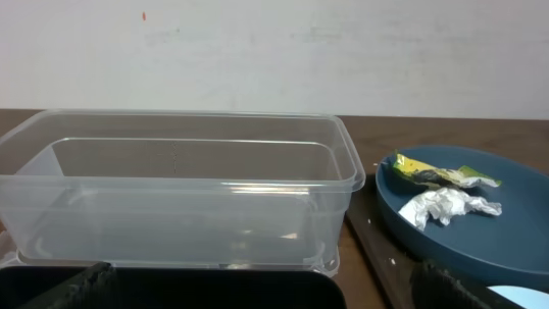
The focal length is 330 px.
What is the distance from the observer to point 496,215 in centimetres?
36.8

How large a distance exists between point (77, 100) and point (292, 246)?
0.53m

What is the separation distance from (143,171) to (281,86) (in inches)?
11.85

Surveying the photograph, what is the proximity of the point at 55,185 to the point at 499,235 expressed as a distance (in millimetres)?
418

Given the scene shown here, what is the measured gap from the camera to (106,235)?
0.28 meters

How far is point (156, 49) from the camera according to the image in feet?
1.85

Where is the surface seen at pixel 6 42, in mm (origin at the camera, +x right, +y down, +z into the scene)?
(-460, -193, 552)

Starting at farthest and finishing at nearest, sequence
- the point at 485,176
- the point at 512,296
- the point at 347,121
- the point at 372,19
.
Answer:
the point at 347,121 → the point at 372,19 → the point at 485,176 → the point at 512,296

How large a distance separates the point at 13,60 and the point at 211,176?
1.521 ft

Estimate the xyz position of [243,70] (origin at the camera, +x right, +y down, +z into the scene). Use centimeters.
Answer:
(-5.5, -14.7, 58.5)

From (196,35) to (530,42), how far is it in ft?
1.85

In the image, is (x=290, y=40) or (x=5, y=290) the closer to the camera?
(x=5, y=290)

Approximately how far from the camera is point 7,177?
241mm

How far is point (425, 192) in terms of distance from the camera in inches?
14.35

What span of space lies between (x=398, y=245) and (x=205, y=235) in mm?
195

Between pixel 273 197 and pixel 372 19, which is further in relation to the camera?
pixel 372 19

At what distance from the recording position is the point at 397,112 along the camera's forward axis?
2.073 feet

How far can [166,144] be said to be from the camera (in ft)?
1.24

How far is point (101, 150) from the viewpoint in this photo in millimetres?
380

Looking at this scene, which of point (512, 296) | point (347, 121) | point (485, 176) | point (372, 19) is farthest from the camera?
point (347, 121)

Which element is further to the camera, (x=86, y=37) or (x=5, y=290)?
(x=86, y=37)

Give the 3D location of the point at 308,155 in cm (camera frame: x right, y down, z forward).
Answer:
(3.8, 0.1, 37.1)

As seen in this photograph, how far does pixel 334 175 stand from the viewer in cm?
32.6
